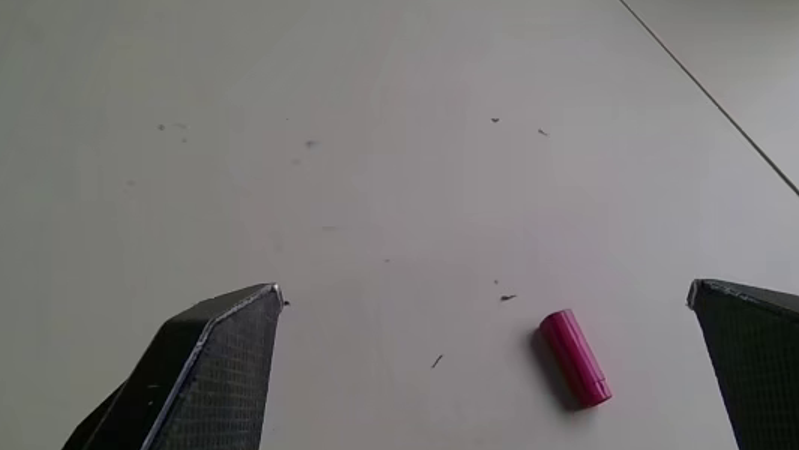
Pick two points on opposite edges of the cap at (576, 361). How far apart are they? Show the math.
Physical size ≈ 3.4 cm
Edge pixels: (552, 313), (598, 404)
Size in pixels = sqrt((598 - 552)^2 + (404 - 313)^2) = 102 px
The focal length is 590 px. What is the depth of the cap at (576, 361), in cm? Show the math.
Distance from the camera = focal length * physical size / size in pixels = 590 * 3.4 / 102 = 19.7 cm
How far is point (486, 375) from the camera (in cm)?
20.2
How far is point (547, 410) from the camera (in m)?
0.199
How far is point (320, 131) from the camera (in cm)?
24.3
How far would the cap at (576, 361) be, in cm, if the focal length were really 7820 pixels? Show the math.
Distance from the camera = focal length * physical size / size in pixels = 7820 * 3.4 / 102 = 260.7 cm
